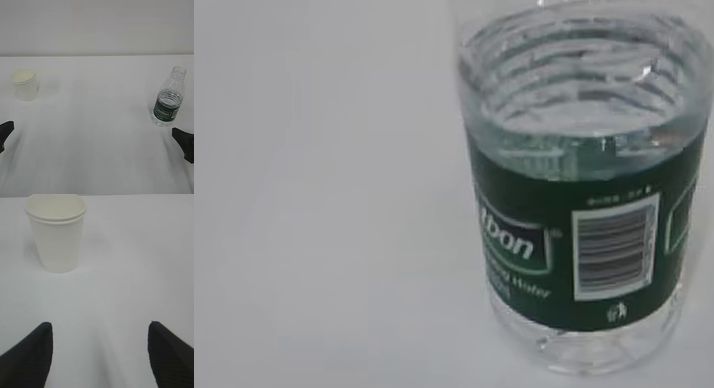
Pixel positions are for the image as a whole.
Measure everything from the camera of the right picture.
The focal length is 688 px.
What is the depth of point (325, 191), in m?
0.277
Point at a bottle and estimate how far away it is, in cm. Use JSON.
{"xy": [584, 236], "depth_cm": 16.1}
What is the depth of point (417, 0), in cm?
38.8
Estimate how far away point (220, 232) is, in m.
0.262
